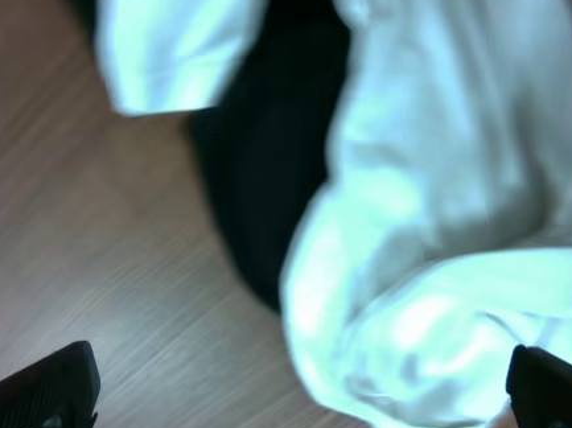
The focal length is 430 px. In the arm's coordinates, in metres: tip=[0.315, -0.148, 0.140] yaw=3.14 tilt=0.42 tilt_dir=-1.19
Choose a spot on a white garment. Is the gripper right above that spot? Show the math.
White garment: pixel (452, 263)
Spot straight below the gripper: (353, 268)
Error right in the image ≈ 0.045 m
Error up in the image ≈ 0.006 m
Image right, in the arm's axes = (cos(yaw), sin(yaw)) = (cos(3.14), sin(3.14)) = (-1.000, 0.002)
Image up, in the arm's axes = (-sin(yaw), cos(yaw)) = (-0.002, -1.000)
Move = error right × image right + error up × image up = 0.045 × (-1.000, 0.002) + 0.006 × (-0.002, -1.000) = (-0.045, -0.006) m
Goal = tip + move = (0.315, -0.148) + (-0.045, -0.006) = (0.270, -0.154) m
Length of the move = √((-0.045)² + (-0.006)²) = 0.045 m
Lined up (within 0.02 m)? 0.045 ≥ 0.02, so no
